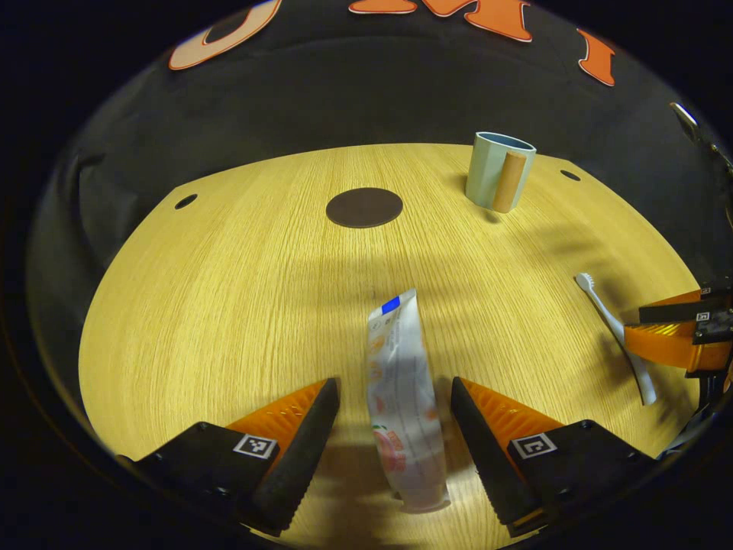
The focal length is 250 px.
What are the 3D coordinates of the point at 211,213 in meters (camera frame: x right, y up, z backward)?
(-0.280, 0.124, -0.362)

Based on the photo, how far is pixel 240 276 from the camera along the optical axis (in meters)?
0.252

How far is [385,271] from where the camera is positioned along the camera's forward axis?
0.240 m

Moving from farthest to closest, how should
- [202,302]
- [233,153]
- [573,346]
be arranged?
[233,153], [202,302], [573,346]

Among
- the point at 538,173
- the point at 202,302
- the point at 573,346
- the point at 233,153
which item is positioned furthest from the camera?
the point at 233,153

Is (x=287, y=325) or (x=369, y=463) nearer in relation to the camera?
(x=369, y=463)

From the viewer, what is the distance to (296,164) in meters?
0.470

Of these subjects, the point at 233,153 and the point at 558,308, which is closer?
the point at 558,308

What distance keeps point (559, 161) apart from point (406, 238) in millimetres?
718

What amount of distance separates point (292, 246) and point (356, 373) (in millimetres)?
180

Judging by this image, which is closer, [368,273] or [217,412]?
[217,412]

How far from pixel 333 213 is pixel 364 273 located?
126 millimetres

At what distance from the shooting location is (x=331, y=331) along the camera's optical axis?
0.200 m

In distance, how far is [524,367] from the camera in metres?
0.157

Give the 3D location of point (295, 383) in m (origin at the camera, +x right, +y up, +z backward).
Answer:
(-0.058, -0.095, -0.169)

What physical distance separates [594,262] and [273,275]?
411mm

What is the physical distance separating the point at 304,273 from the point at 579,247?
0.368 m

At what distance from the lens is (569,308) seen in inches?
7.37

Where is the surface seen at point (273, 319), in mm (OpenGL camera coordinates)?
(-87, -46, -212)

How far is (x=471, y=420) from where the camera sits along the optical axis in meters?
0.097

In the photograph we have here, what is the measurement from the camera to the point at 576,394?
128mm

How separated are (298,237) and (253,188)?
23.2cm

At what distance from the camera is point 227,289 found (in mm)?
239
